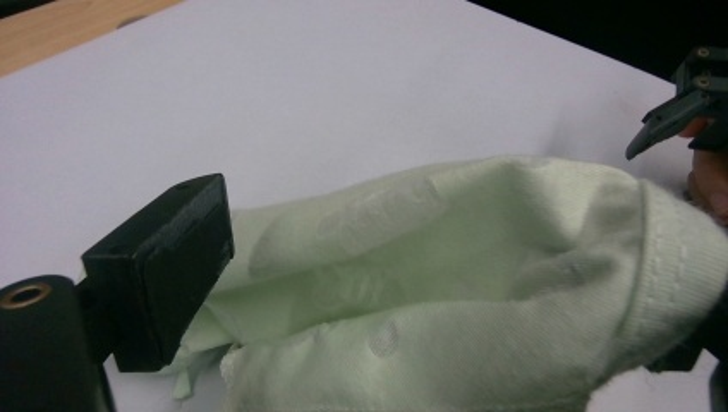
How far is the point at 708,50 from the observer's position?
0.200 meters

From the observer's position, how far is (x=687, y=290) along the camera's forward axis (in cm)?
6.2

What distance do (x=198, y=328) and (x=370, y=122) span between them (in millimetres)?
179

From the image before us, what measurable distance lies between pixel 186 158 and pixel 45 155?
0.076 meters

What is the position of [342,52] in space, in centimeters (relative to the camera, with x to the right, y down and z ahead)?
(-1.9, -13.3, 32.0)

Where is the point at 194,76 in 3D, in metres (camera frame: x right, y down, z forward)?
(-0.125, -0.096, 0.273)

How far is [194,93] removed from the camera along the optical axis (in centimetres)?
26.2

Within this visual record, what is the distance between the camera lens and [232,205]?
8.37 inches

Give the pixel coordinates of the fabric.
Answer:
(445,284)

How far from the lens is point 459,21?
1.260 feet

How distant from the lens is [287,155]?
0.242m

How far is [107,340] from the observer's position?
6.1 centimetres

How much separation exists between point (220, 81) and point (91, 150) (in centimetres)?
9.8

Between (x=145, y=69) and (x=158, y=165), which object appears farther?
(x=145, y=69)

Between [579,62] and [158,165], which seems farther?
[579,62]

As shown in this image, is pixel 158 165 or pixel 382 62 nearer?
pixel 158 165

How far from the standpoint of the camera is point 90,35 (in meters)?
0.309

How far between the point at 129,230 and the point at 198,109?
0.209 metres
